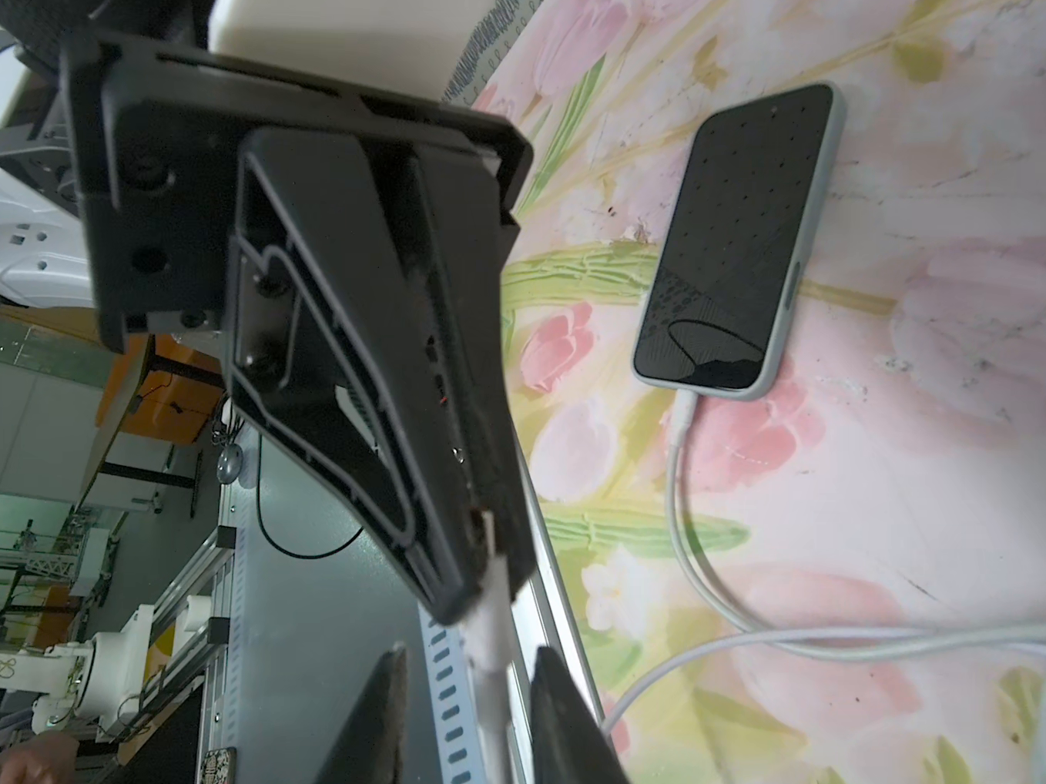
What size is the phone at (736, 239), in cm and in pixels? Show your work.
Actual size ≈ 15.0 cm
Opposite edges: (697, 390), (775, 95)
Size in pixels = √((775 − 697)² + (390 − 95)²) = 305 px
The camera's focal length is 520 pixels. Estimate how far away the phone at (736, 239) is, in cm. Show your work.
Depth = focal length × actual size / size in pixels = 520 × 15.0 / 305 = 25.6 cm
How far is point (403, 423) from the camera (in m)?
0.084
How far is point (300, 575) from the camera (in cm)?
55.0
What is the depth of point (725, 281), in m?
0.263
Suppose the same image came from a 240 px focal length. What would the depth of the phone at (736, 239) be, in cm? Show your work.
Depth = focal length × actual size / size in pixels = 240 × 15.0 / 305 = 11.8 cm
